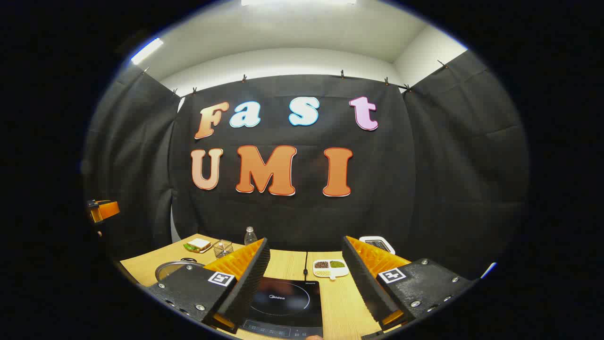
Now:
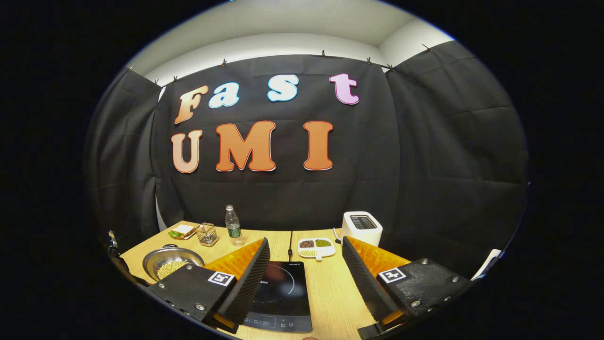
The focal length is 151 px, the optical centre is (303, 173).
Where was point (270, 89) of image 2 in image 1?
[291, 112]
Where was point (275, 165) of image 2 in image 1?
[295, 190]
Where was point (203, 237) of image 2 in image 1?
[219, 252]
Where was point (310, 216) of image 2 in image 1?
[326, 239]
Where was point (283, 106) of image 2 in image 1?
[304, 131]
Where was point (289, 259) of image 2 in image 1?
[305, 278]
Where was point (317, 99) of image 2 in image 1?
[337, 124]
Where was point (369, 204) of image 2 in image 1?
[384, 230]
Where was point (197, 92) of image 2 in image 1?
[218, 108]
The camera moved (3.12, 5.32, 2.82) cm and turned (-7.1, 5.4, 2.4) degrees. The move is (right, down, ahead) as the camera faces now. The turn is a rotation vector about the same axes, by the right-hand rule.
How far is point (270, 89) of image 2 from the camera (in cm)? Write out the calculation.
In image 1: (291, 112)
Lens distortion: too large to triangulate
Depth ≈ 79.7 cm
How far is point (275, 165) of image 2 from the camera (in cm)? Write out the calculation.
In image 1: (295, 190)
Lens distortion: small
With the camera's turn undone = (295, 190) rotated by (7.1, -5.4, -2.4) degrees = (281, 172)
Disparity in y = 172 - 165 = 7 px, too small to triangulate
Depth ≈ 82.2 cm
